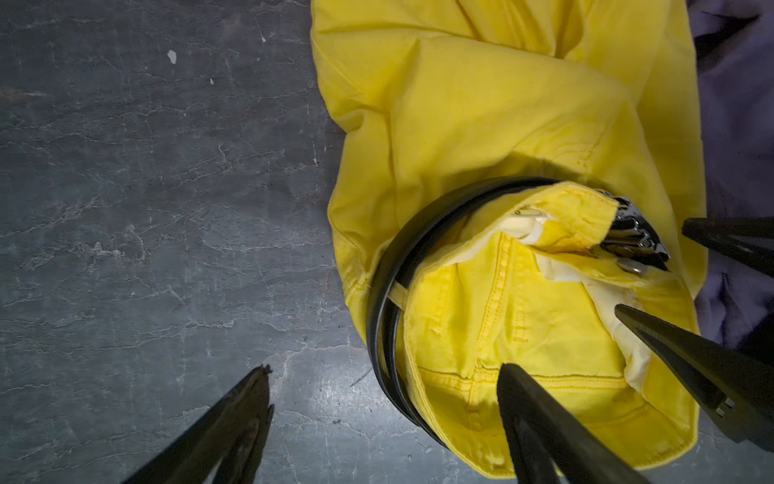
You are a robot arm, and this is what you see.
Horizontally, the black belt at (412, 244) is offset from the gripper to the right.
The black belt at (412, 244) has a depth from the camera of 0.176 meters.
